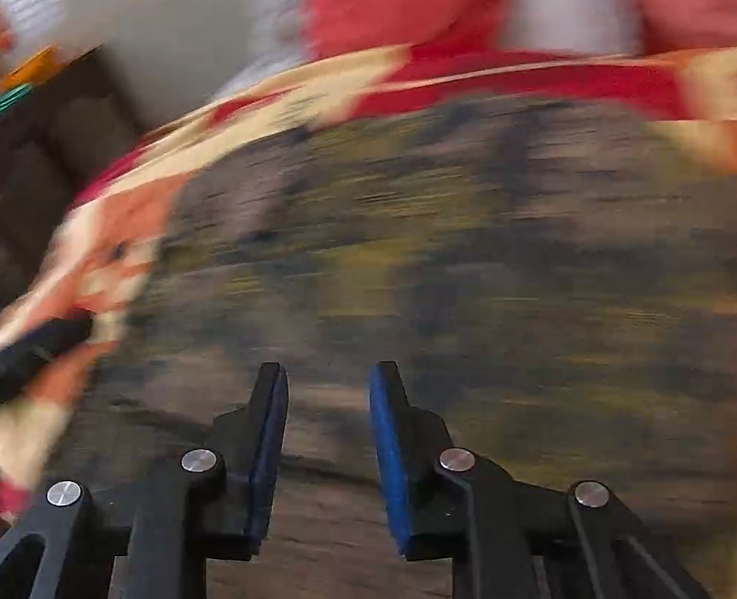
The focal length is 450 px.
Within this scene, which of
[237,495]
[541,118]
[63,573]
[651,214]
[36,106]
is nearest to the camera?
[63,573]

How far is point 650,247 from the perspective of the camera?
0.185 m

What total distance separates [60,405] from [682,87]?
0.568 metres

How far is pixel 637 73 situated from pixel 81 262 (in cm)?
58.0

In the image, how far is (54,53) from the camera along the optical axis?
4.247 ft

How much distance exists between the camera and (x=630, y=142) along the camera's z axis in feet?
0.723

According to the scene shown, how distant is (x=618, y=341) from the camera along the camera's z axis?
179mm

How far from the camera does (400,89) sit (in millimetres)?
394

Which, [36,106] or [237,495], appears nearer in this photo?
[237,495]

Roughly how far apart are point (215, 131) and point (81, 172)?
2.009 m

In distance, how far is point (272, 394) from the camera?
0.098 metres

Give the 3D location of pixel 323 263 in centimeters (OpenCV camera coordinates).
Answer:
(-2.8, -2.2, 27.9)

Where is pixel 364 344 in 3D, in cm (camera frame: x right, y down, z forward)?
(-0.2, 2.4, 24.2)

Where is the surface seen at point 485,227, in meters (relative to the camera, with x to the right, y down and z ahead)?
(0.063, -0.037, 0.232)

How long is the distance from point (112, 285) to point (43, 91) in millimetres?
1474

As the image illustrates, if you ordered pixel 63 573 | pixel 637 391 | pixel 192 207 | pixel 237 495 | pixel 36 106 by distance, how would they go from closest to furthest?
pixel 63 573
pixel 237 495
pixel 637 391
pixel 192 207
pixel 36 106

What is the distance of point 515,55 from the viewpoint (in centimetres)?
37.9

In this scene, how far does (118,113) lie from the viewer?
1.585 meters

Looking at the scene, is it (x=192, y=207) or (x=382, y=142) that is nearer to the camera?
(x=382, y=142)

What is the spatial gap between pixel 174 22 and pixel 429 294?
1.584 m

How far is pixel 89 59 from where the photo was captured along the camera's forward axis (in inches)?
53.23

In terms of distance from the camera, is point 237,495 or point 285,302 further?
point 285,302

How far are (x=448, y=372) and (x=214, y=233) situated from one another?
0.216 meters
